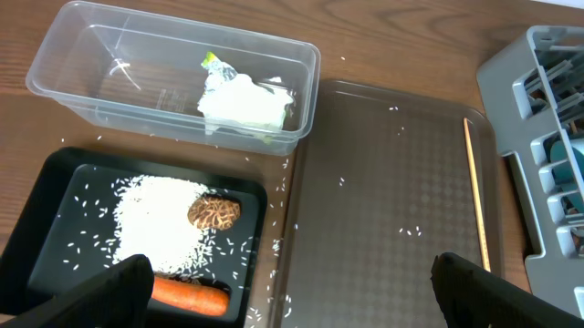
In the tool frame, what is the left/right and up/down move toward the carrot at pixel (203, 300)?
left by 0.101 m, down by 0.211 m
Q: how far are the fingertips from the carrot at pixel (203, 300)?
0.283 m
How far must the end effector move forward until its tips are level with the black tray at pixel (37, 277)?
0.177 m
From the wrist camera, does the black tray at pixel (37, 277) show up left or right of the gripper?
left
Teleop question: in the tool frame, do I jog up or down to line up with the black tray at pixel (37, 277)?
down
